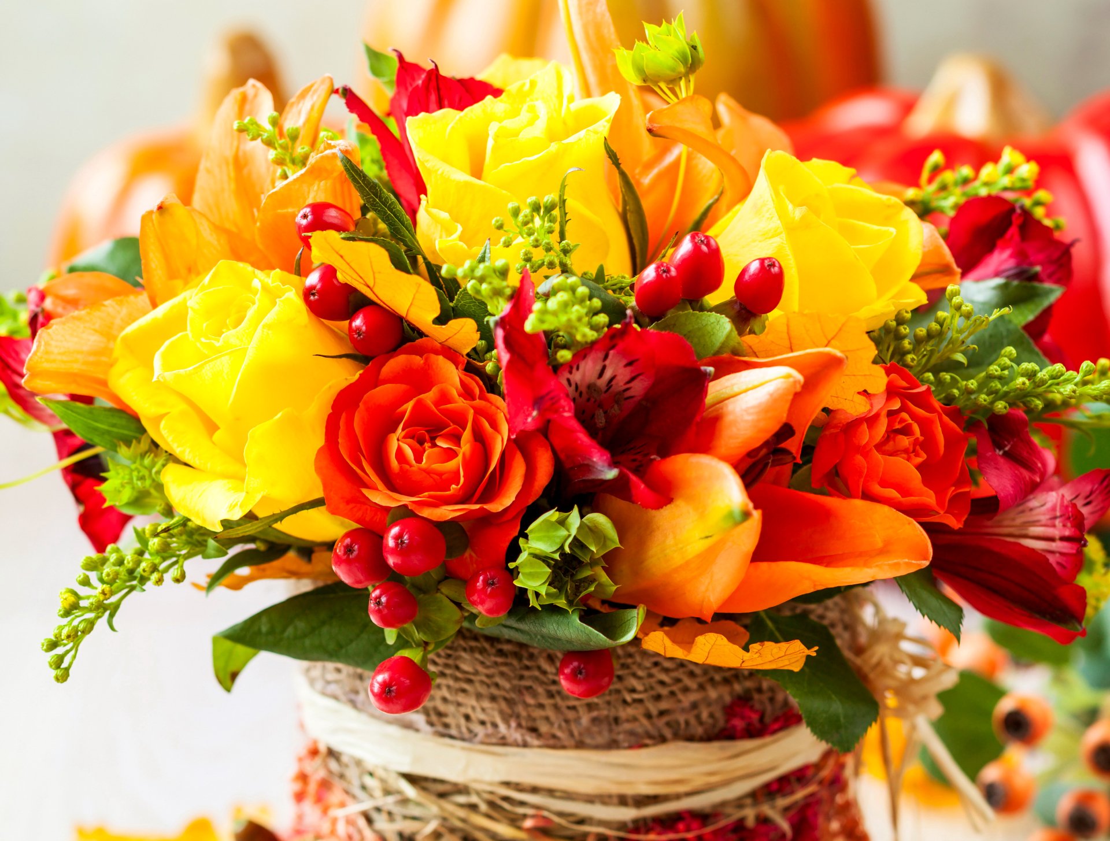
The breadth of the red alstroemeria flower near x=603, y=400 is about 4 cm.
A grasp on the yellow rose near x=236, y=396 requires a jaw opening of about 6 cm.
The width across the red rose near x=430, y=452 works out to 5 cm.
